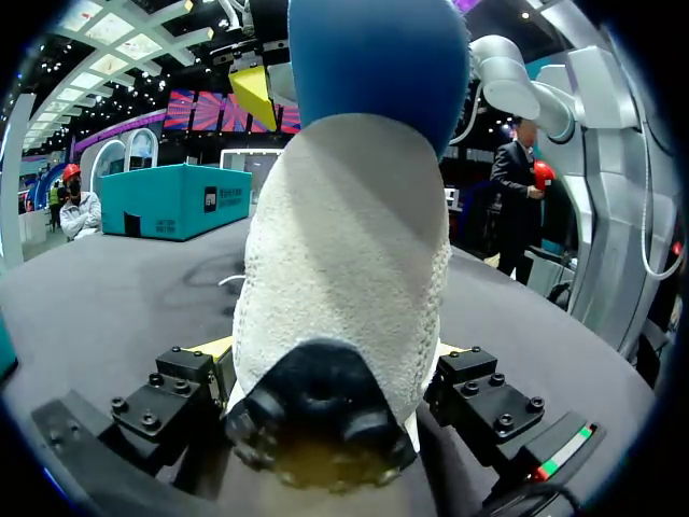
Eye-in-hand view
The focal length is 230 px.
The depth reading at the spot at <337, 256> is 0.059 metres.
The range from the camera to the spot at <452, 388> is 0.060 metres.
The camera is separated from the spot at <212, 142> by 4.260 metres.
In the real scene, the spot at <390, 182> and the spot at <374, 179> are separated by 0.005 metres, point to point.
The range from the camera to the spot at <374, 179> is 0.061 metres.
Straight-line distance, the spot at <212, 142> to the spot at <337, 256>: 5.763 metres.
